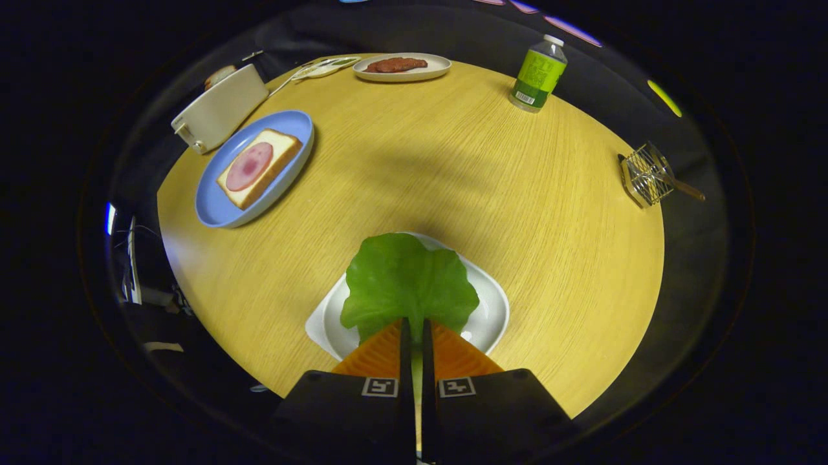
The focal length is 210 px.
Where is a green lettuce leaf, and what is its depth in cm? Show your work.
Position in the image: (435, 291)
Edges: (348, 285), (475, 291)
Size in pixels = sqrt((475 - 348)**2 + (291 - 285)**2) = 127 px
Real size ~ 9.5 cm
Distance = focal length * real size / size in pixels = 210 * 9.5 / 127 = 15.7 cm
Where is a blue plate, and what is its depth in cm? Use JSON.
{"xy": [274, 121], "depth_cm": 22.5}
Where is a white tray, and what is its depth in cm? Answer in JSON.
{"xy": [337, 340], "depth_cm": 15.1}
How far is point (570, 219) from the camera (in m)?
0.20
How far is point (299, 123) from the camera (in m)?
0.23
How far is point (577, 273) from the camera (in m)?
0.18
